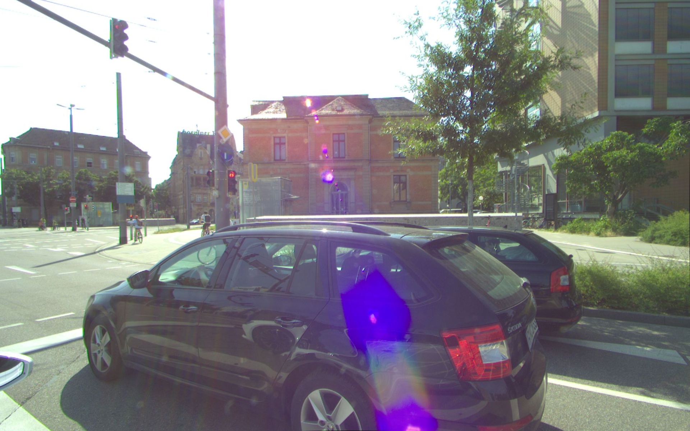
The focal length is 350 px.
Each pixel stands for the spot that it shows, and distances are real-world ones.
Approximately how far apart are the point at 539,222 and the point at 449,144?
24.0 meters

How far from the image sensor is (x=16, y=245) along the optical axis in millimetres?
20511

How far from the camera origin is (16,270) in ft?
37.0

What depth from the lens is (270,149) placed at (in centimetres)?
3648

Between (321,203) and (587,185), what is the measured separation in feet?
72.6

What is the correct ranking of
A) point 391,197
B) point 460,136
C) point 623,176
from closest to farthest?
point 460,136 < point 623,176 < point 391,197

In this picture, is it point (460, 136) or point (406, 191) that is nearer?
point (460, 136)

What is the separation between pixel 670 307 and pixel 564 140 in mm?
3112

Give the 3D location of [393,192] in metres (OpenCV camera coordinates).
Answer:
(4.91, -2.90, 36.05)

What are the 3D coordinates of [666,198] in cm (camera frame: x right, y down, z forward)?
(2082, -147, 2292)

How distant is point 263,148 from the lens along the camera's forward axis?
36.5 meters

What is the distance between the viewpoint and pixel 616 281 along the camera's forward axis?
5.98m

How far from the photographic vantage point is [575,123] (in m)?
6.11

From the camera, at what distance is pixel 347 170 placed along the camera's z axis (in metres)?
35.1

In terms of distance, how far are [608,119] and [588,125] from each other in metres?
0.28

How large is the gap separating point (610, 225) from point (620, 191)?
2240mm

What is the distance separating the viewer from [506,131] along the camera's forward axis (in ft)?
22.8

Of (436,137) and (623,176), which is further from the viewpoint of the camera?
(623,176)

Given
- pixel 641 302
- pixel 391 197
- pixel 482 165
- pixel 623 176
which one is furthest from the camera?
pixel 391 197

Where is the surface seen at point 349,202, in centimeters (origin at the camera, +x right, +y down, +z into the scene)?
(44, -186, 3543)

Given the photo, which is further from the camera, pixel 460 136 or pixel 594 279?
pixel 460 136

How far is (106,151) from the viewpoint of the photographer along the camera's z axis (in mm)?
79123

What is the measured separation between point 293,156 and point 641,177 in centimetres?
2784
